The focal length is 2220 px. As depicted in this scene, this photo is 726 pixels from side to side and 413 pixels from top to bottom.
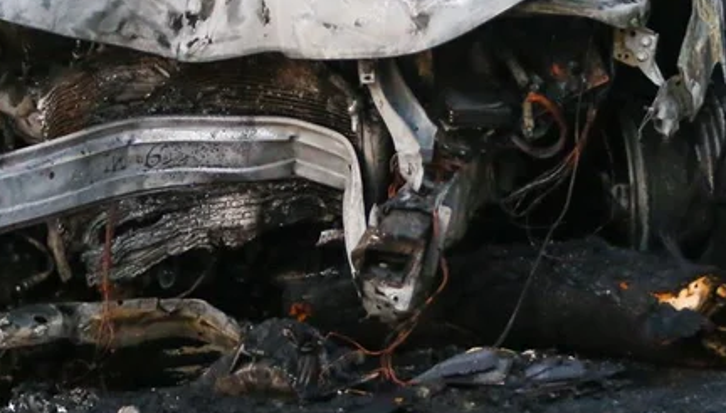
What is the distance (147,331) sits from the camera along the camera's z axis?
521cm

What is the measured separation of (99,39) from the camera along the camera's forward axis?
479cm

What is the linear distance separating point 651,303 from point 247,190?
95cm

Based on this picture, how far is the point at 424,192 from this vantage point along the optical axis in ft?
15.7

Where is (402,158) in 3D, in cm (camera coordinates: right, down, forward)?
(8, -10, 476)

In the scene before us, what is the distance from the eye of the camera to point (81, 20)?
4756 millimetres

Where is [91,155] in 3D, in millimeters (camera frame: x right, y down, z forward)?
(-614, -116, 5040)

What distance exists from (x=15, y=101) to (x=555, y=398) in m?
1.40

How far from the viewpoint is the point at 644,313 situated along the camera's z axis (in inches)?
194

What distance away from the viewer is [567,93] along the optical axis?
16.0ft

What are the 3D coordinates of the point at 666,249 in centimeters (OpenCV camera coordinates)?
(71, 10, 522)

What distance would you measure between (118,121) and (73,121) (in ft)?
0.38

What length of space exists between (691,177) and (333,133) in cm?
93

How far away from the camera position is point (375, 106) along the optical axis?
190 inches

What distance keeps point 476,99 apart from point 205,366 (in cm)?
103

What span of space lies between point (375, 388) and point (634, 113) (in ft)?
2.91

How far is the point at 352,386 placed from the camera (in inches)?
198

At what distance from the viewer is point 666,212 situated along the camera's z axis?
5.23m
